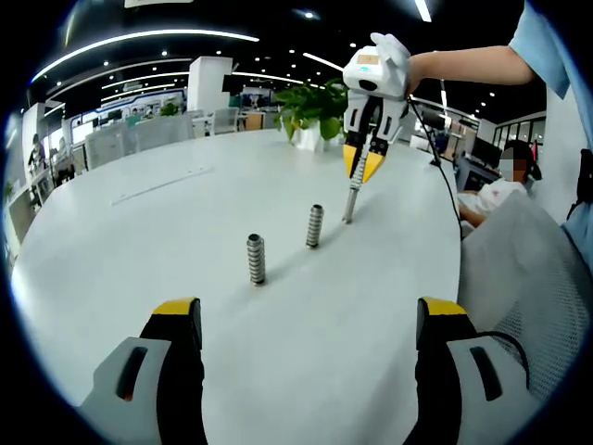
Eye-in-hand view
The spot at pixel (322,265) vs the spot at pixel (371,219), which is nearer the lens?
The spot at pixel (322,265).
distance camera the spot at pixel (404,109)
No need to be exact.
About 21 cm.
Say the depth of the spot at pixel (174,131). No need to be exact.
About 82 cm.
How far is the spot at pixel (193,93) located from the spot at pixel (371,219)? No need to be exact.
About 566 cm.
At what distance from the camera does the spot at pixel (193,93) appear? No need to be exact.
About 381 cm.
